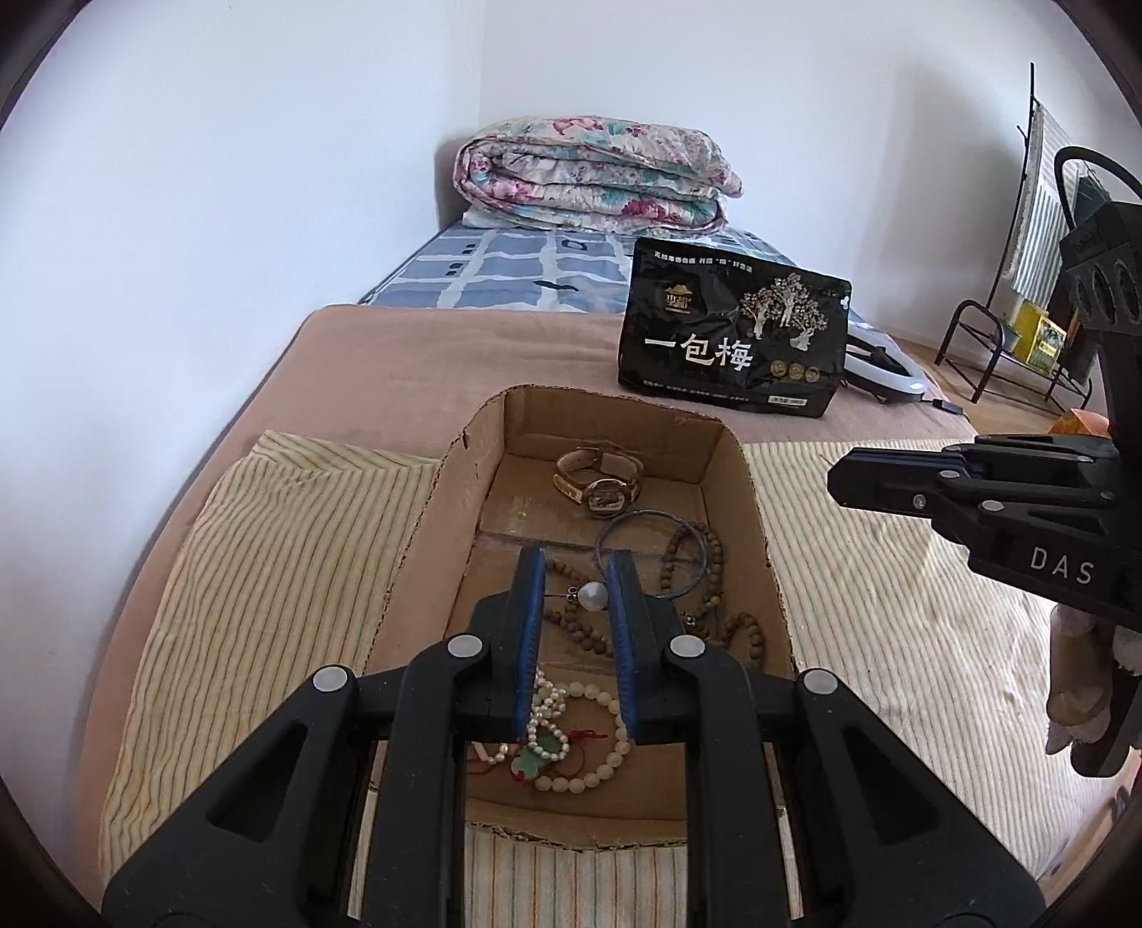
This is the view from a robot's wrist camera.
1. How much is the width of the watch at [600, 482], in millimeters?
roughly 61 millimeters
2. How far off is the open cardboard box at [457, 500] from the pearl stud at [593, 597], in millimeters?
About 146 millimeters apart.
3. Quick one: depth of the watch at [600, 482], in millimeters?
It's roughly 291 millimeters from the lens.
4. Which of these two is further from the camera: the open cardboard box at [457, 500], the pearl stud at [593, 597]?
That would be the open cardboard box.
